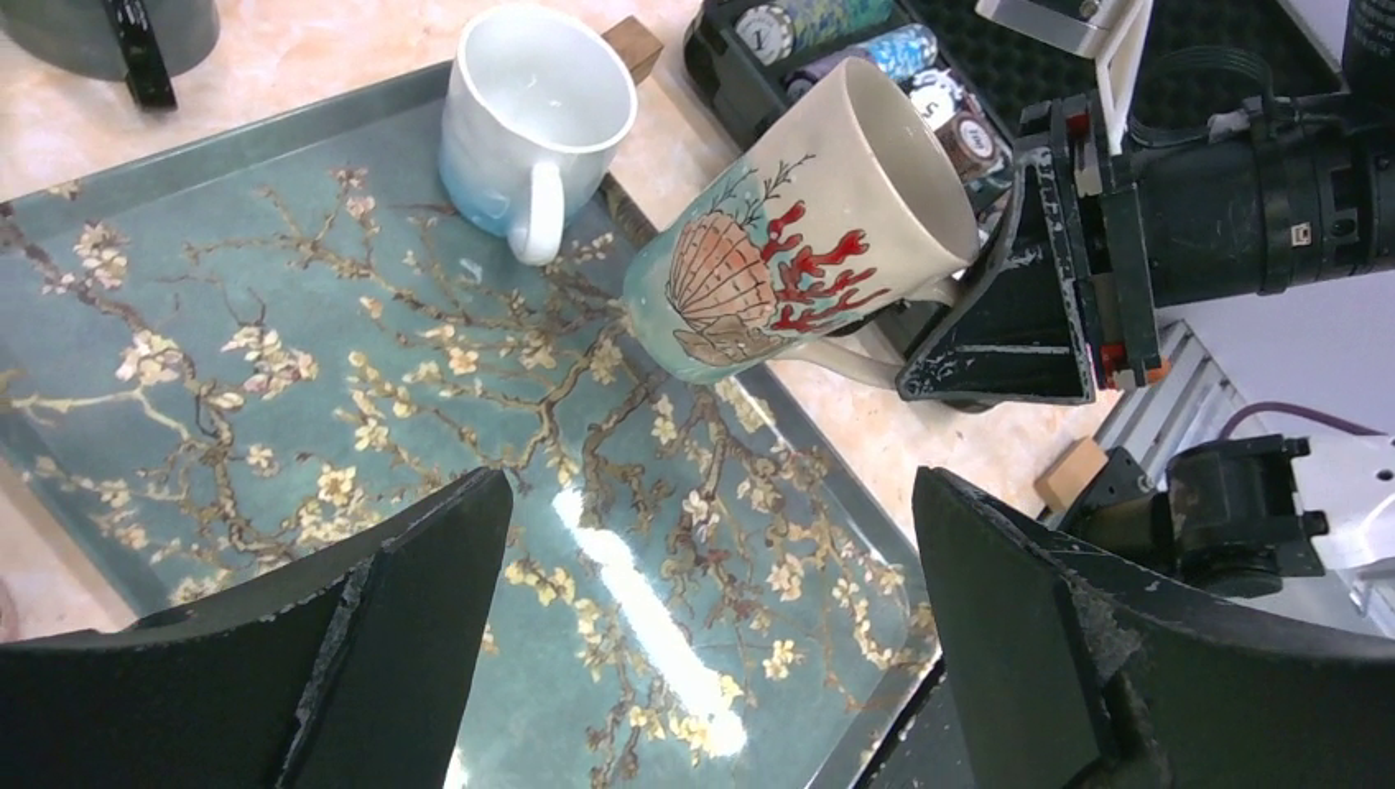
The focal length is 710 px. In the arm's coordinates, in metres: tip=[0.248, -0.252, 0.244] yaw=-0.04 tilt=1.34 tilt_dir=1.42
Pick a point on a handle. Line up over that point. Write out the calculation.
Handle: at (535, 234)
Where the gripper would land: (506, 622)
Gap right in the image: about -0.021 m, ignoring height (the point only appears right of the landing spot because of the viewpoint)
Gap up in the image: about 0.159 m
Image right, in the arm's axes = (cos(yaw), sin(yaw)) = (cos(-0.04), sin(-0.04)) = (0.999, -0.040)
Image up, in the arm's axes = (-sin(yaw), cos(yaw)) = (0.040, 0.999)
Move = gap right * image right + gap up * image up = -0.021 * (0.999, -0.040) + 0.159 * (0.040, 0.999) = (-0.015, 0.160) m
Target = tip + move = (0.248, -0.252) + (-0.015, 0.160) = (0.233, -0.092) m
Length of the move = sqrt((-0.015)^2 + 0.160^2) = 0.161 m
Lined up before moving (within 0.02 m)? 0.161 >= 0.02, so no
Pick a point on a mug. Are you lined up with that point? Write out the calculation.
Mug: at (540, 97)
Where the gripper would land: (506, 622)
Gap right in the image: about -0.025 m, ignoring height (the point only appears right of the landing spot because of the viewpoint)
Gap up in the image: about 0.273 m
Image right, in the arm's axes = (cos(yaw), sin(yaw)) = (cos(-0.04), sin(-0.04)) = (0.999, -0.040)
Image up, in the arm's axes = (-sin(yaw), cos(yaw)) = (0.040, 0.999)
Move = gap right * image right + gap up * image up = -0.025 * (0.999, -0.040) + 0.273 * (0.040, 0.999) = (-0.014, 0.274) m
Target = tip + move = (0.248, -0.252) + (-0.014, 0.274) = (0.234, 0.022) m
Length of the move = sqrt((-0.014)^2 + 0.274^2) = 0.274 m
Lined up (within 0.02 m)? 0.274 >= 0.02, so no
